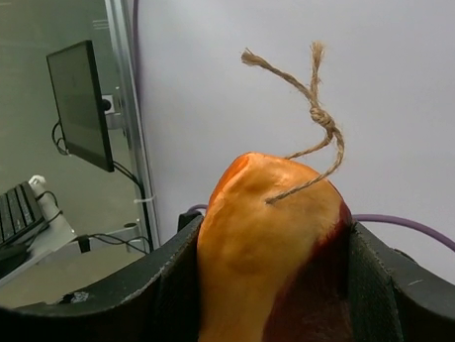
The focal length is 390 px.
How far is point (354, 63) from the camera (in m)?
0.74
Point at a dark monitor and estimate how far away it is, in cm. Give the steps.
Position in the image: (70, 64)
Edges: (68, 47), (91, 163)
Span in pixels = √((91 − 68)² + (163 − 47)²) = 118 px
Physical span ≈ 21.9 cm
Distance = focal length × physical span ÷ span in pixels = 390 × 21.9 ÷ 118 = 72.4 cm
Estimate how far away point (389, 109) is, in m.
0.76
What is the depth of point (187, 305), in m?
0.12
